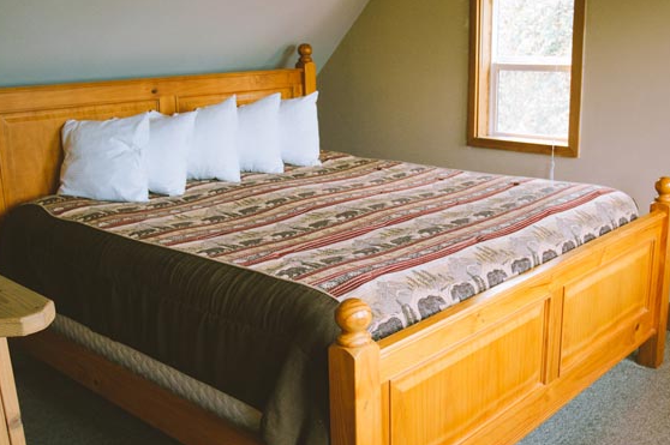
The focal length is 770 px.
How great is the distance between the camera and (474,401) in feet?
7.16

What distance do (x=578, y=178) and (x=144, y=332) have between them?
237 cm

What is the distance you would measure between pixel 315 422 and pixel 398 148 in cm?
293

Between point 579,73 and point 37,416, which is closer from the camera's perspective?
point 37,416

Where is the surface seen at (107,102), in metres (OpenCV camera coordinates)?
(-1.06, -0.56, 3.58)

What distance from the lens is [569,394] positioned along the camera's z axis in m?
2.63

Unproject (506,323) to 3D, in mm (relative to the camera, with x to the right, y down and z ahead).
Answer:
(495, 292, 2232)

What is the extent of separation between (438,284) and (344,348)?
20.1 inches

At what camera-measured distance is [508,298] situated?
2.20 meters

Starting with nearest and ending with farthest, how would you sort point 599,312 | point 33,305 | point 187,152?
point 33,305, point 599,312, point 187,152

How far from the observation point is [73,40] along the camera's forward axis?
338 centimetres

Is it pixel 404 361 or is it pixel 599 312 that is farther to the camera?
pixel 599 312

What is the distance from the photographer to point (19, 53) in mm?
3254

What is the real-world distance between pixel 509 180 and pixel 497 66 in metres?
0.99

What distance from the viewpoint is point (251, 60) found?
14.1 ft

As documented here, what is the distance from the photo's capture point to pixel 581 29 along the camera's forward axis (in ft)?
12.0

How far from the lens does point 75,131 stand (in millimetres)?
3356

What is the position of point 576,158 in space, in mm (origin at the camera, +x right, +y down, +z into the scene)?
(1199, -316, 3823)

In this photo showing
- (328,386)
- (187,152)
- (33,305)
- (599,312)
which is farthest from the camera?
(187,152)

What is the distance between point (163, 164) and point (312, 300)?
1601 mm

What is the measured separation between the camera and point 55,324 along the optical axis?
280 centimetres

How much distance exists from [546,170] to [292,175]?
4.33ft
